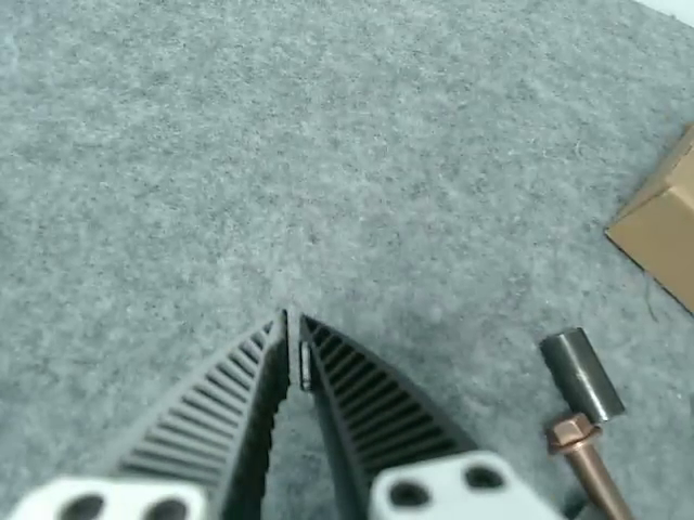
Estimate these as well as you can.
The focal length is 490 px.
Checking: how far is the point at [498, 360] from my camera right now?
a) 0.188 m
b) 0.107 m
a) 0.188 m
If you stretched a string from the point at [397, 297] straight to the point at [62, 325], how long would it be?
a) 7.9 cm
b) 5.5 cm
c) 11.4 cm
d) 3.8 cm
c) 11.4 cm
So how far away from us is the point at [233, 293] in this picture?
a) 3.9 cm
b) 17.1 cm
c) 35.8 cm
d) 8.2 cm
b) 17.1 cm
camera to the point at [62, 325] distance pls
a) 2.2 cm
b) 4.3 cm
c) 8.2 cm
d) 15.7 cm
d) 15.7 cm
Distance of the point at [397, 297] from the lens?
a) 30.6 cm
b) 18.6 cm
b) 18.6 cm
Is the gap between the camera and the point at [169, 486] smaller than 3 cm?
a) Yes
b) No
b) No
